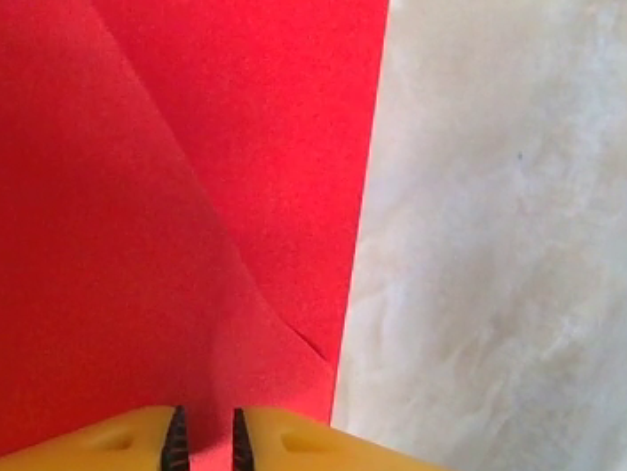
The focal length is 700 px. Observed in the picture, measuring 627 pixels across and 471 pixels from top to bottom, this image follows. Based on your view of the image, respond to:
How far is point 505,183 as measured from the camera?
0.149m

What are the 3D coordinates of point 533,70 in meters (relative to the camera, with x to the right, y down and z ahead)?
(0.044, -0.033, 0.147)

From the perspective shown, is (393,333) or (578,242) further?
(578,242)

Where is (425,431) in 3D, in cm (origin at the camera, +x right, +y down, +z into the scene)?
(2.2, 3.9, 14.9)

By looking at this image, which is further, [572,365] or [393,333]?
[572,365]

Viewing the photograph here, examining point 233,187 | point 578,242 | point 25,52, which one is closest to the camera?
point 25,52

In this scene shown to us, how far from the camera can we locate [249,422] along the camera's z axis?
0.279ft

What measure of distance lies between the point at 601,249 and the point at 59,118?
164 mm

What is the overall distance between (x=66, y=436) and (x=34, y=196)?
29 millimetres

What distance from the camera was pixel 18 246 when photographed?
0.069m

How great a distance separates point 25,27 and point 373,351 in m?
0.085

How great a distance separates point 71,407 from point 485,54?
0.312 feet

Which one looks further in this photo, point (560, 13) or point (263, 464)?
point (560, 13)

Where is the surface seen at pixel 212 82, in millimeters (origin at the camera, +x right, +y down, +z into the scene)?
(-12, -19, 84)

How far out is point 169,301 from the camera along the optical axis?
0.283ft

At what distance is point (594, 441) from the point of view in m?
0.231

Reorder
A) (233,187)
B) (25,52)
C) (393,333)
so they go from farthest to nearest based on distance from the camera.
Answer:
1. (393,333)
2. (233,187)
3. (25,52)

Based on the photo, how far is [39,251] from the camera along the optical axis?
0.234 ft

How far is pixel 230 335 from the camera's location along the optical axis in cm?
9.6

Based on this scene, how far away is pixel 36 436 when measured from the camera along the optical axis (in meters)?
0.077

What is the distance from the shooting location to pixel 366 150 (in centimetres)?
10.9

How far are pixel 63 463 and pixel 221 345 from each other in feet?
0.094
